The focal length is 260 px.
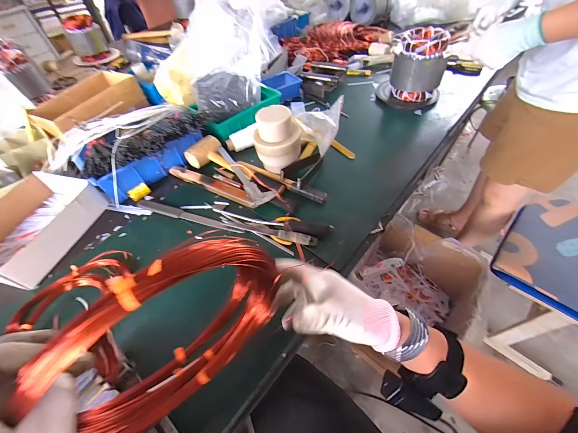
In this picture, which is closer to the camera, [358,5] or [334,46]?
[334,46]

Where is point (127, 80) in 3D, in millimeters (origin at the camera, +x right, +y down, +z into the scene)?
(-508, -429, 804)

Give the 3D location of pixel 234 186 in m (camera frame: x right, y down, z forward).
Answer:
(-0.133, -0.074, 0.619)

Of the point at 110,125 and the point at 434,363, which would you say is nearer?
the point at 434,363

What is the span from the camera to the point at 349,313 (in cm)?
26.4

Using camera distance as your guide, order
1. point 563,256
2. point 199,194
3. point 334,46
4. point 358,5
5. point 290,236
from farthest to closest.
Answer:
1. point 358,5
2. point 334,46
3. point 563,256
4. point 199,194
5. point 290,236

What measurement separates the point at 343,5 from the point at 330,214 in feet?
4.638

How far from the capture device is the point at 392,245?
3.367 ft

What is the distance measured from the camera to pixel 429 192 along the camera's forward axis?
1.675 meters

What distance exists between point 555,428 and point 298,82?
38.33 inches

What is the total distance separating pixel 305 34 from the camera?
4.455 ft

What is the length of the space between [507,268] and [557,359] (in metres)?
0.602

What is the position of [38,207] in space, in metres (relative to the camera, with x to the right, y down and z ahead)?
(-0.629, -0.022, 0.642)

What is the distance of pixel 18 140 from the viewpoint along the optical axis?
70.4 cm

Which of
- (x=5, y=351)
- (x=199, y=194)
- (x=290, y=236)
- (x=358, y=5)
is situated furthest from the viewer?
(x=358, y=5)

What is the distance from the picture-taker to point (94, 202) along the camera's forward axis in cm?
60.9

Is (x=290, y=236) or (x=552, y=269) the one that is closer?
(x=290, y=236)

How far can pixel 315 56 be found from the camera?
1070 millimetres

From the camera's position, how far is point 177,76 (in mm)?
779

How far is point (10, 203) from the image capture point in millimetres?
604

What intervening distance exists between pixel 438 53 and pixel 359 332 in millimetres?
828

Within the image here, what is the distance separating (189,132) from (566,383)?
162.2 centimetres

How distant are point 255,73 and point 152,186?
0.425m
